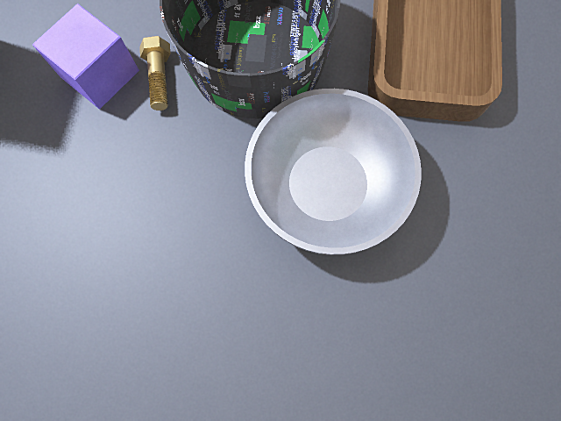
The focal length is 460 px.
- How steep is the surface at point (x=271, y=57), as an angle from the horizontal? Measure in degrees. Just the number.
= 0
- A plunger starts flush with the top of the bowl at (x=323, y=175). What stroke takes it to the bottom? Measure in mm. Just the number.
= 30
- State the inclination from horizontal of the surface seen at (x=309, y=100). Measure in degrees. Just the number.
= 79
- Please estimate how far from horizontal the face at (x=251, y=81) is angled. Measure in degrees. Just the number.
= 88
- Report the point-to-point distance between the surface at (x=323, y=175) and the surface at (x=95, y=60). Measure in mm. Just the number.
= 164
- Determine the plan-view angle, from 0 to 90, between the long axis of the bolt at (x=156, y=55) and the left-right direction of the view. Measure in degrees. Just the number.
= 82
